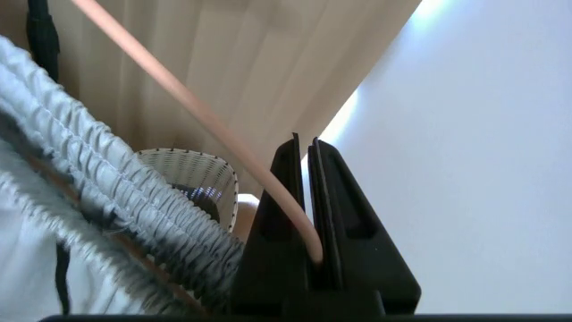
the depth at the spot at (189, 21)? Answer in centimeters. 61.9 centimeters
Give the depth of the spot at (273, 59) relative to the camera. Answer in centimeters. 77.2 centimeters
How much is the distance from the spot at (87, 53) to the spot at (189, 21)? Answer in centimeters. 22.8 centimeters
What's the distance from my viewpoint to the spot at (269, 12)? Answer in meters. 0.659 meters
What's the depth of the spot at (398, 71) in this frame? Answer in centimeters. 77.4 centimeters
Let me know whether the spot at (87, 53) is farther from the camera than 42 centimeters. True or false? True
